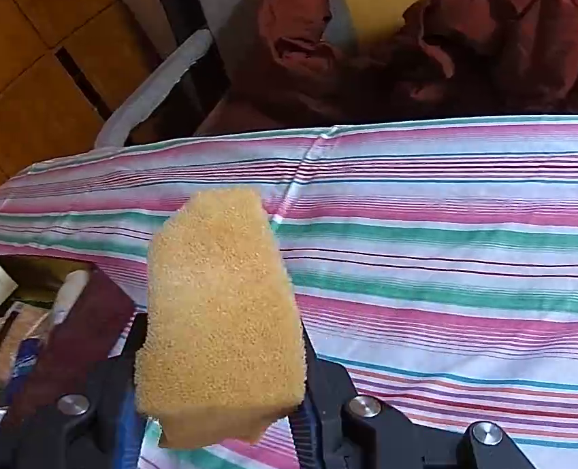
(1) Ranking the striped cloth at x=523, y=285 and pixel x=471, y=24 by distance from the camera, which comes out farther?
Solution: pixel x=471, y=24
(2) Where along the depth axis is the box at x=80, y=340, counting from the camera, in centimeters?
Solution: 28 cm
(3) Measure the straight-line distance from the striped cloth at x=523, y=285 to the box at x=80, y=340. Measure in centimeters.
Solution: 31 cm
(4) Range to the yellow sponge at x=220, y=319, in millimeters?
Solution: 96 mm
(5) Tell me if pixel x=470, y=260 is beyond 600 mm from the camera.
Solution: no
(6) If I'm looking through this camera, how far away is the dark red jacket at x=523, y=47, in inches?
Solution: 15 in
